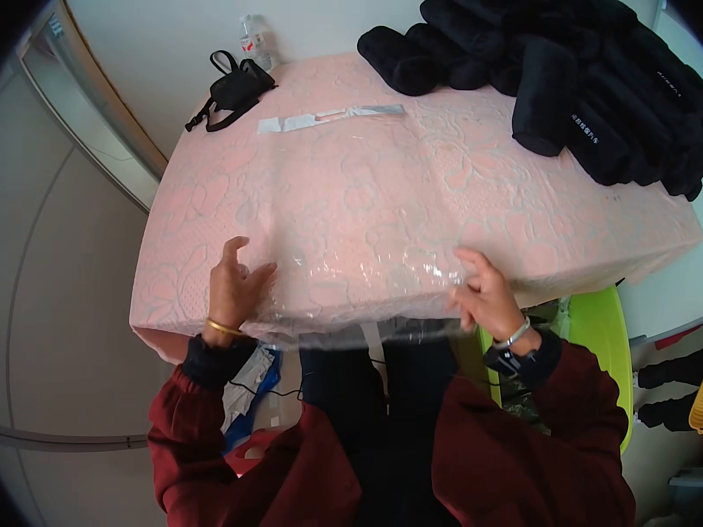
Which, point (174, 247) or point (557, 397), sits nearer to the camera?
point (557, 397)

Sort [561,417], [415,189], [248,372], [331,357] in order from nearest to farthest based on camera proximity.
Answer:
[561,417], [415,189], [331,357], [248,372]

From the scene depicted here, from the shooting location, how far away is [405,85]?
0.488 m

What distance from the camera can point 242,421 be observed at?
889 mm

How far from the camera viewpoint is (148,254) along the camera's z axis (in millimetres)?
422

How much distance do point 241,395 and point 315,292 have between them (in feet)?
2.700

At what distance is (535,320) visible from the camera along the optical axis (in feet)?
2.530

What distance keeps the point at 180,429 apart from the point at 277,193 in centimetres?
38.5

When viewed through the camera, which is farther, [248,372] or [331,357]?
[248,372]

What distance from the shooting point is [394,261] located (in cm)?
36.7

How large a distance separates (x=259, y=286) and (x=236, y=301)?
0.046 m

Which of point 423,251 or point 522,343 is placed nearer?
point 522,343

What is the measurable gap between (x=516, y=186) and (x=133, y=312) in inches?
29.29

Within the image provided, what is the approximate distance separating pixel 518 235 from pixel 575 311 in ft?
2.431

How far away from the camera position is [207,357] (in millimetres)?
271

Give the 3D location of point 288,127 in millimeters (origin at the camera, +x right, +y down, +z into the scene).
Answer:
(-131, -285, 502)

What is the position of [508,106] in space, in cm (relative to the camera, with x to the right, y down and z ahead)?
(38.7, -40.1, 50.6)

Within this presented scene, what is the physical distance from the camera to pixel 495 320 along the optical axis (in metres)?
0.275

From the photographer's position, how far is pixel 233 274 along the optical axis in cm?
31.3

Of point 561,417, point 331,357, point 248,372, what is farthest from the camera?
point 248,372

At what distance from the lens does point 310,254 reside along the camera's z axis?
38.6 centimetres

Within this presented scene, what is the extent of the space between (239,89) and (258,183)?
39.5cm

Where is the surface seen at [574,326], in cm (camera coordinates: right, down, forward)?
(85.3, 23.1, 75.0)
